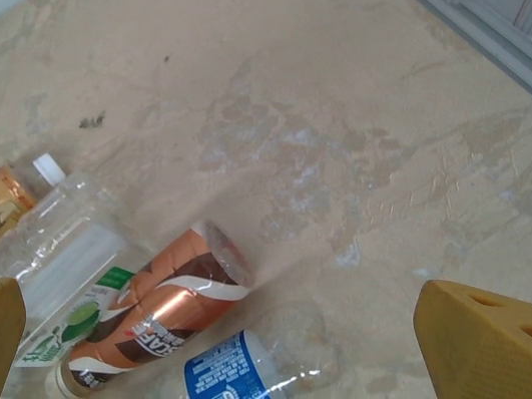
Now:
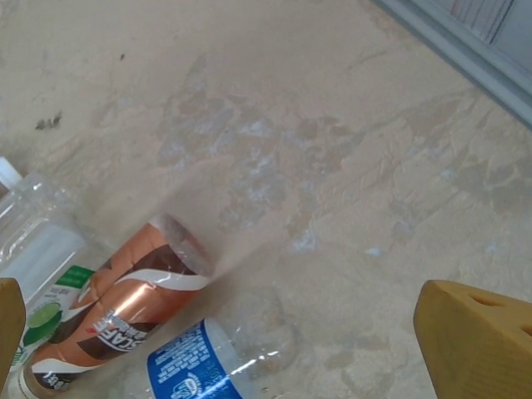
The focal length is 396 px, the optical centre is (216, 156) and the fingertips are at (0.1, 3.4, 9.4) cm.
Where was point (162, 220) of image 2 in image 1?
[205, 226]
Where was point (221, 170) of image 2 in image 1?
[264, 178]
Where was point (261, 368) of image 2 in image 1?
[302, 386]
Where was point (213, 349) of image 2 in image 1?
[253, 363]
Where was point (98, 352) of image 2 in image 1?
[134, 355]
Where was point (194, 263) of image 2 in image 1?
[235, 272]
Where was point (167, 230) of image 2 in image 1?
[209, 237]
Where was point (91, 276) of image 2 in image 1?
[131, 278]
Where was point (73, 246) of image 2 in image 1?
[114, 247]
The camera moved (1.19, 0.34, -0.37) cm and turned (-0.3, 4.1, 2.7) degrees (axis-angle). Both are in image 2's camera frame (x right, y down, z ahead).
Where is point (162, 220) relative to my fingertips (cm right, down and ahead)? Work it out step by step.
Same point in image 1: (205, 226)
Lens distortion: small
Corrected for the turn = (205, 226) rotated by (0.3, -4.1, -2.7) degrees = (180, 225)
Disparity in x = 180 - 162 = 18 px
Pixels from centre = 180 - 216 = -36 px
Depth = (focal length * move right - pixels from centre * move ahead) / disparity = (396 * 1.19 - (-36) * (-0.37)) / 18 = (471.24 - 13.32) / 18 = 457.92 / 18 = 25.4 cm
Right of the camera = (x - centre x) * depth / focal length = (162 - 216) * 25.4 / 396 = -3.5 cm
Down from the camera = (y - centre y) * depth / focal length = (220 - 156) * 25.4 / 396 = 4.1 cm
From the fingertips = (right, down, depth) - fingertips = (-3.5, 4.1, 25.4) - (0.1, 3.4, 9.4) = (-3.6, 0.7, 16.0) cm
Would the fingertips close on that exact spot? no
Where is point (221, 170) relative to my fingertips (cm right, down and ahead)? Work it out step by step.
Same point in image 1: (264, 178)
Lens distortion: small
Corrected for the turn = (264, 178) rotated by (0.3, -4.1, -2.7) degrees = (236, 174)
Disparity in x = 236 - 221 = 15 px
Pixels from centre = 236 - 216 = 20 px
Depth = (focal length * move right - pixels from centre * move ahead) / disparity = (396 * 1.19 - 20 * (-0.37)) / 15 = (471.24 - (-7.4)) / 15 = 478.64 / 15 = 31.9 cm
Right of the camera = (x - centre x) * depth / focal length = (221 - 216) * 31.9 / 396 = 0.4 cm
Down from the camera = (y - centre y) * depth / focal length = (170 - 156) * 31.9 / 396 = 1.1 cm
From the fingertips = (right, down, depth) - fingertips = (0.4, 1.1, 31.9) - (0.1, 3.4, 9.4) = (0.3, -2.3, 22.5) cm
Would the fingertips close on that exact spot? no
